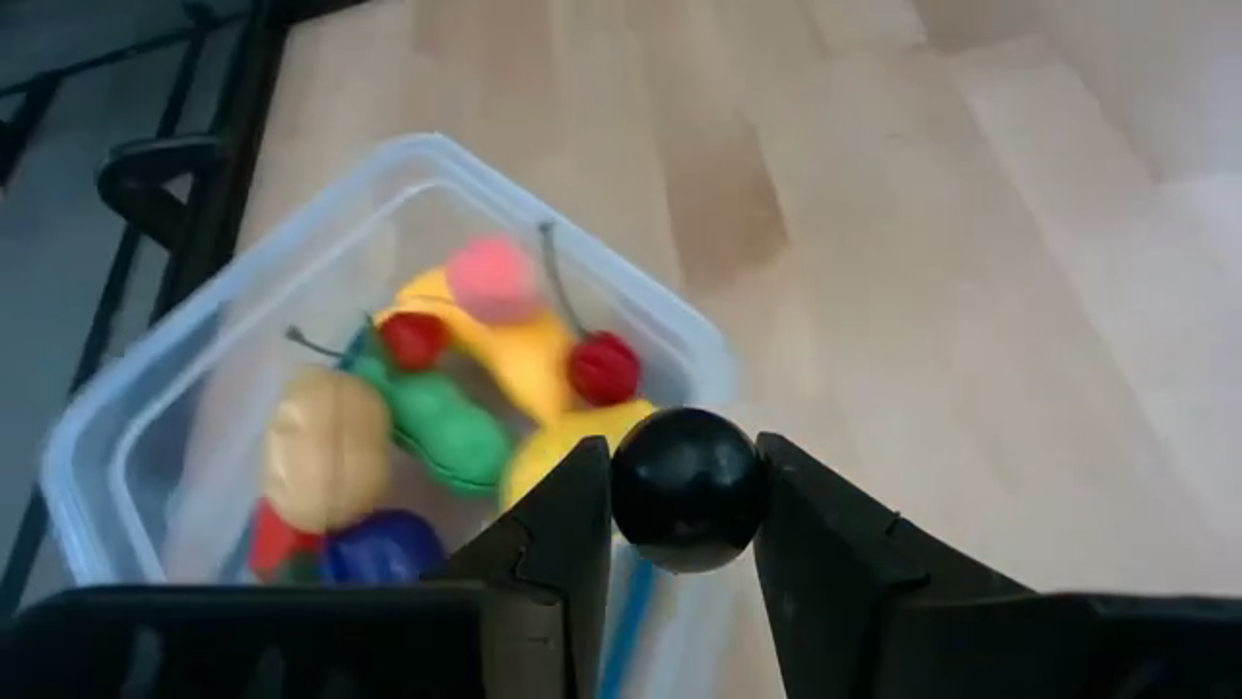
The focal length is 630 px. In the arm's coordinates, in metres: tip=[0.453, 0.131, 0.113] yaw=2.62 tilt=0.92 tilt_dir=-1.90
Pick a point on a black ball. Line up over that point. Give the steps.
Black ball: pixel (684, 488)
Where the gripper would land: (685, 465)
Offset right in the image ~ 0.003 m
Offset up in the image ~ -0.011 m
Image right, in the arm's axes = (cos(yaw), sin(yaw)) = (cos(2.62), sin(2.62)) = (-0.867, 0.498)
Image up, in the arm's axes = (-sin(yaw), cos(yaw)) = (-0.498, -0.867)
Move = offset right * image right + offset up * image up = 0.003 * (-0.867, 0.498) + (-0.011) * (-0.498, -0.867) = (0.003, 0.011) m
Target = tip + move = (0.453, 0.131) + (0.003, 0.011) = (0.456, 0.142) m
Length of the move = sqrt(0.003**2 + 0.011**2) = 0.011 m
Lined up already (within 0.02 m)? 0.011 < 0.02, so yes
